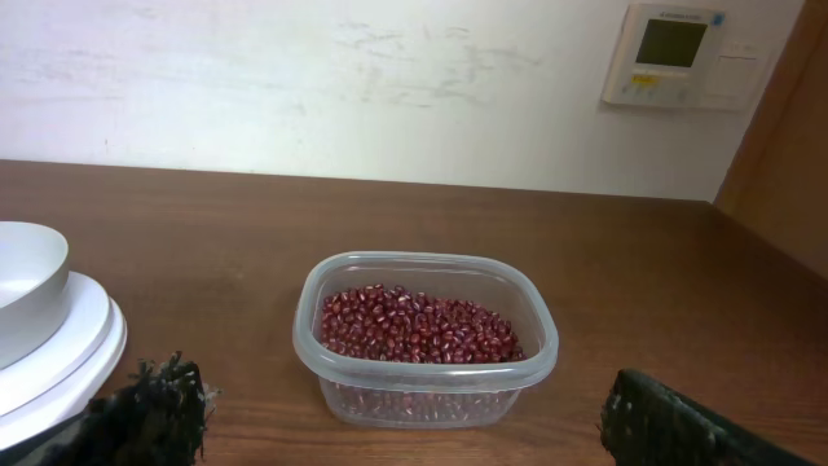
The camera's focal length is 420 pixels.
What is the projected distance from the fingertips to the bowl at <32, 245> along the approach direction, in millimeters? Number only.

181

What's the left-right separation from the fingertips to the bowl at <32, 245>, in millimeters? Number only. Use signs: + is right.

-259

